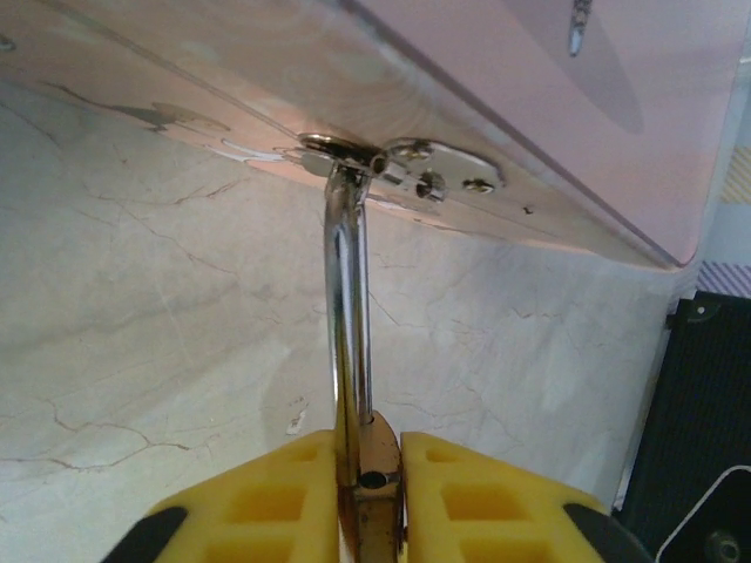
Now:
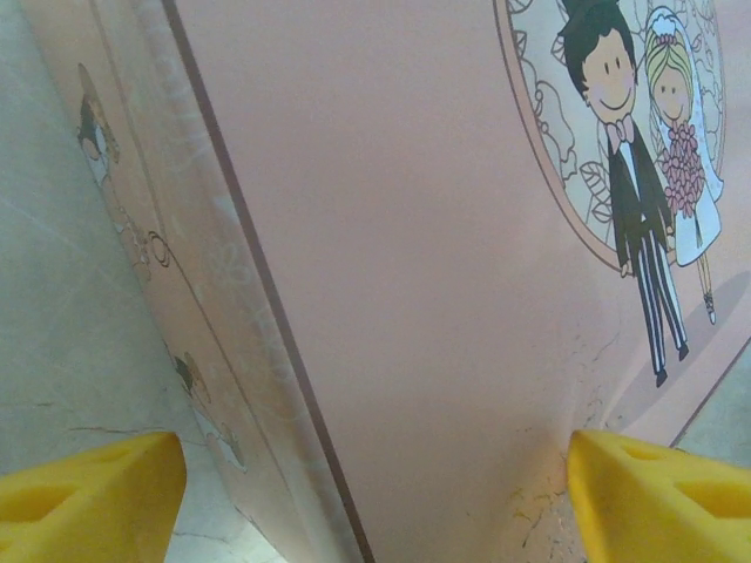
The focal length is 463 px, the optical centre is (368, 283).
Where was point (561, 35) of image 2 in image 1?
out of view
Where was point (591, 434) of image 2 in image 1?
moved
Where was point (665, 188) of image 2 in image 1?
out of view
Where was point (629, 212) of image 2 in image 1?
out of view
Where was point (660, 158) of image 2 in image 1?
out of view
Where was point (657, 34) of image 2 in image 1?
out of view
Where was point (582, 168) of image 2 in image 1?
out of view
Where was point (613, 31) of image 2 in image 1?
out of view
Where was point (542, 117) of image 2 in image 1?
out of view
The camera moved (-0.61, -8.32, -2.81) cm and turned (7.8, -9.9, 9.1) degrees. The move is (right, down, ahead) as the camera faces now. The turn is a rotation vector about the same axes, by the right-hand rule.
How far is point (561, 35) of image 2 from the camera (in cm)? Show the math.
Same point in image 1: out of view, so can't triangulate
Depth ≈ 9.5 cm
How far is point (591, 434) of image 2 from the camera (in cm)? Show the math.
Same point in image 1: it moved, so can't triangulate
Depth ≈ 8.6 cm
